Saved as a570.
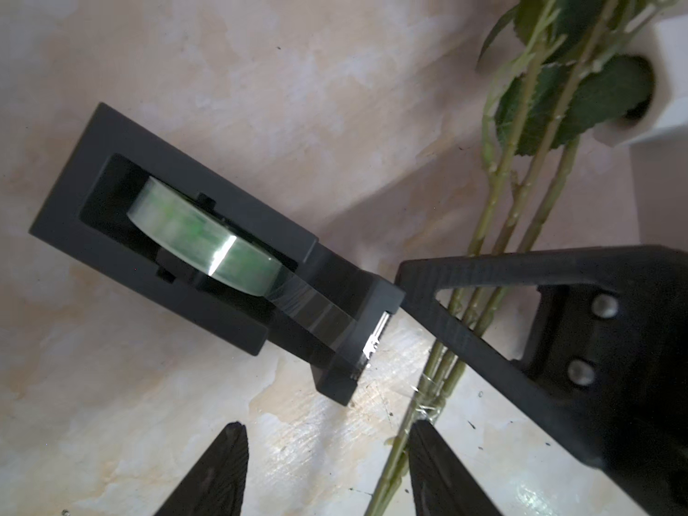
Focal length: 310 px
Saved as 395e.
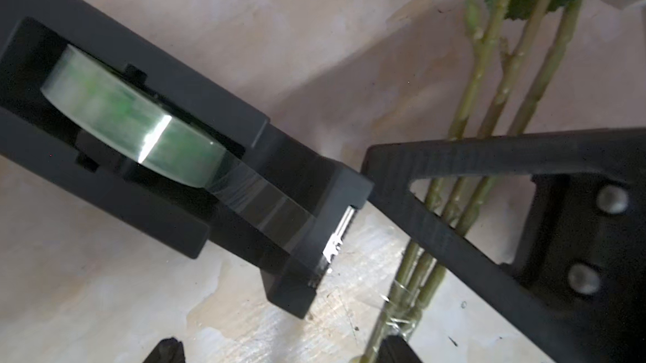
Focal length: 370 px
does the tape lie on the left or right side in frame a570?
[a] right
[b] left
b

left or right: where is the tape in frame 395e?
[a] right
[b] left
b

